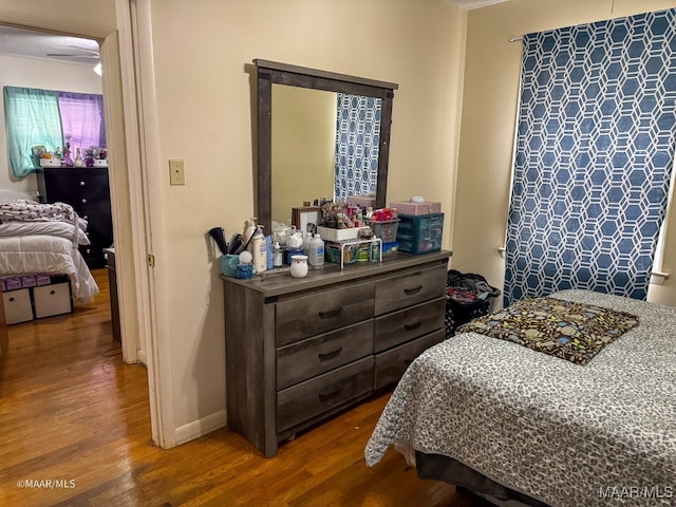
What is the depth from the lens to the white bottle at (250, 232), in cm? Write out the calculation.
Opposite edges: (251, 217), (247, 246)
Real size across the view ~ 13.7 cm
Size in the image = sqrt((251 - 247)**2 + (246 - 217)**2) = 29 px
Focal length ~ 470 px
Depth = focal length * real size / size in the image = 470 * 13.7 / 29 = 222.0 cm
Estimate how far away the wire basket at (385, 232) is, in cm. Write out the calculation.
Opposite edges: (369, 225), (398, 225)
Real size across the view ~ 16.8 cm
Size in the image = 398 - 369 = 29 px
Depth = focal length * real size / size in the image = 470 * 16.8 / 29 = 272.3 cm
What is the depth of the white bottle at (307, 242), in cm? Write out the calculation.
Opposite edges: (309, 231), (306, 255)
Real size across the view ~ 12.0 cm
Size in the image = sqrt((309 - 306)**2 + (255 - 231)**2) = 24 px
Depth = focal length * real size / size in the image = 470 * 12.0 / 24 = 235.0 cm
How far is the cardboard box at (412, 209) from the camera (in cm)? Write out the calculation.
Opposite edges: (391, 208), (441, 207)
Real size across the view ~ 30.6 cm
Size in the image = sqrt((441 - 391)**2 + (208 - 207)**2) = 50 px
Depth = focal length * real size / size in the image = 470 * 30.6 / 50 = 287.6 cm
